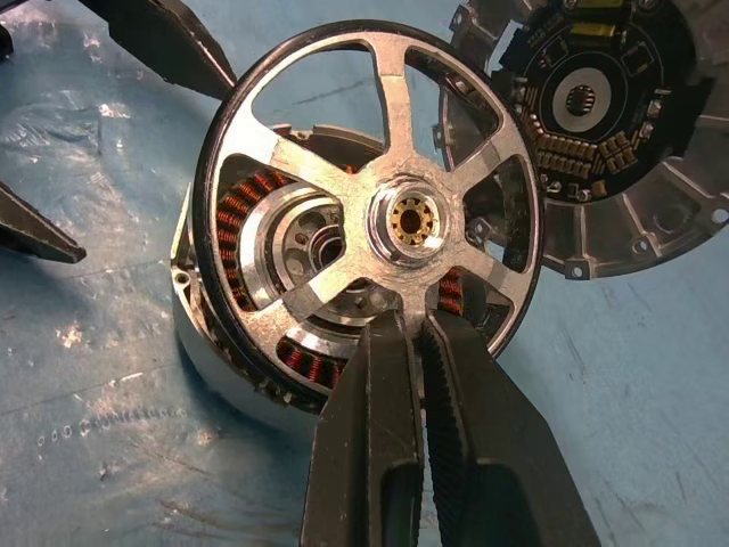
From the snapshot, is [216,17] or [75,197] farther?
[216,17]

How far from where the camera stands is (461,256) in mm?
102

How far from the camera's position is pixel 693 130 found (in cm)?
10.1

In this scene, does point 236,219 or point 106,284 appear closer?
point 236,219

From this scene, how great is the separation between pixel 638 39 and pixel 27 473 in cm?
18.1

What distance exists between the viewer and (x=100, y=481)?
0.113 meters

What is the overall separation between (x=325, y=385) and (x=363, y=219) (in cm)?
3.6

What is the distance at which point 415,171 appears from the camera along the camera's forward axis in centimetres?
9.7

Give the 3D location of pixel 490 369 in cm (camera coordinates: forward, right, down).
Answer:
(7.4, 2.2, 1.6)

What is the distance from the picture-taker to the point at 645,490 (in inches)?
7.11

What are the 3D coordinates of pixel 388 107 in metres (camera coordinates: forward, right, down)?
(0.095, 0.006, -0.035)

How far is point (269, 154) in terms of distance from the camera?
3.44 inches

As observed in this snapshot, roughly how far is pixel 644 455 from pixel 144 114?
249 mm

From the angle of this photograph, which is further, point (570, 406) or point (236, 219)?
point (570, 406)

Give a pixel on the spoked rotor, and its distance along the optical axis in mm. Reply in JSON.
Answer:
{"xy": [365, 217], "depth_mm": 95}

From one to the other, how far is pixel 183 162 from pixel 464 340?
0.135 meters

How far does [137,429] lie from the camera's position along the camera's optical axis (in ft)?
0.399

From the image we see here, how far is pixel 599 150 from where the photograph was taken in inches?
4.53
